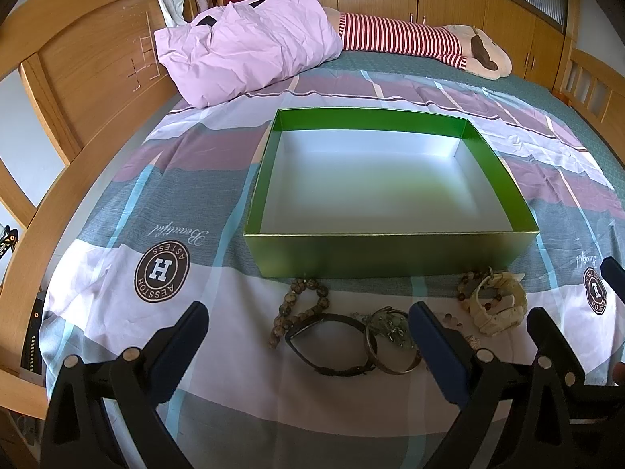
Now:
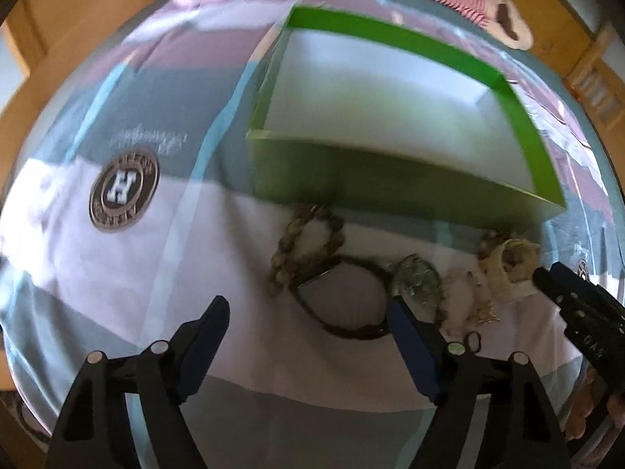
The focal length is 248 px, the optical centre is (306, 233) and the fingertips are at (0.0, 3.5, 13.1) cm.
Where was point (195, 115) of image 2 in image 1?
[213, 212]
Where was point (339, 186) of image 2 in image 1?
[324, 262]
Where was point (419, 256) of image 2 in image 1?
[392, 308]
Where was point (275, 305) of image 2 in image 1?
[276, 353]
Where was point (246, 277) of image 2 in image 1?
[254, 335]
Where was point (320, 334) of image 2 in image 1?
[313, 375]
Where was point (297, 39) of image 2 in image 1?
[285, 140]
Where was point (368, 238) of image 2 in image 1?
[349, 299]
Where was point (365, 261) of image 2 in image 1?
[345, 317]
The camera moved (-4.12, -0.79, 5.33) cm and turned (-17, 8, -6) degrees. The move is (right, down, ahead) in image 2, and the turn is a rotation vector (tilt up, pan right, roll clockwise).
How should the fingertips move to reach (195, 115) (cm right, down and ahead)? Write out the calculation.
Same point in image 1: (213, 212)
Lens distortion: too large to triangulate
Depth by eye ≈ 20.1 cm
Right of the camera ≈ -10.7 cm
Down from the camera ≈ -11.3 cm
Offset = (right, down, depth) - fingertips = (-10.7, -11.3, 20.1) - (0.0, 3.5, 13.1) = (-10.7, -14.8, 7.0) cm
Between the fingers? no
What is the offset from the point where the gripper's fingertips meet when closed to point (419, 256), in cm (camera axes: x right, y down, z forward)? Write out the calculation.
Same point in image 1: (392, 308)
Lens distortion: small
Corrected for the turn = (392, 308) rotated by (17, -8, 6) degrees = (348, 237)
Disparity in x = 348 - 419 = -71 px
Pixels from centre = 348 - 306 = 42 px
Depth = (focal length · move right - pixels from centre · move ahead) / disparity = (248 · (-4.12) - 42 · 5.33) / (-71) = (-1021.76 - 223.86) / (-71) = -1245.62 / (-71) = 17.5 cm
Right of the camera ≈ 8.7 cm
Down from the camera ≈ 1.7 cm
Offset = (right, down, depth) - fingertips = (8.7, 1.7, 17.5) - (0.0, 3.5, 13.1) = (8.7, -1.8, 4.4) cm
Between the fingers? no
